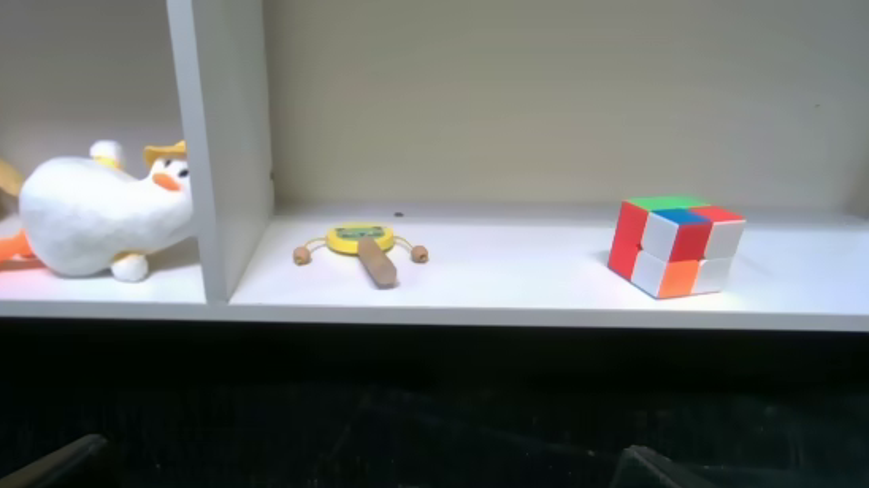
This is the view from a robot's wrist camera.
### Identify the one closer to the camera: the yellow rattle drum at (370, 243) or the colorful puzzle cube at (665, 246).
The colorful puzzle cube.

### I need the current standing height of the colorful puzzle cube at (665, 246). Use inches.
Approximately 2 inches.

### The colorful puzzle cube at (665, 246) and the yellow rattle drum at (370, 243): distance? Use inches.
Approximately 7 inches.

